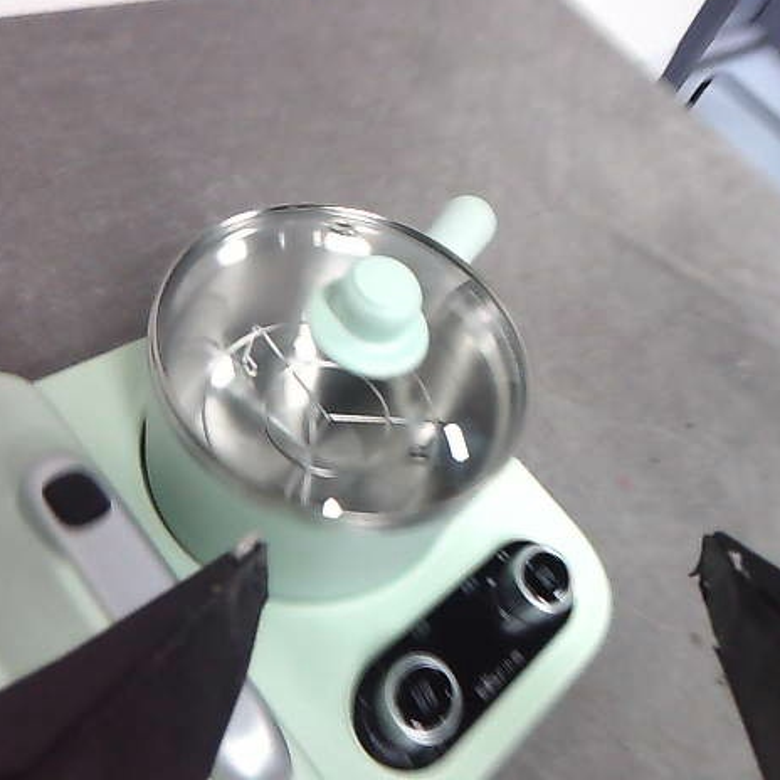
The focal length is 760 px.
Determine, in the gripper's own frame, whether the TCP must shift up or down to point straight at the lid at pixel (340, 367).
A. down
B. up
A. down
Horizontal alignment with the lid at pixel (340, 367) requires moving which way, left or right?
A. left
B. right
A. left
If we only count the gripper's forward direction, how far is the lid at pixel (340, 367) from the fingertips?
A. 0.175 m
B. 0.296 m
A. 0.175 m
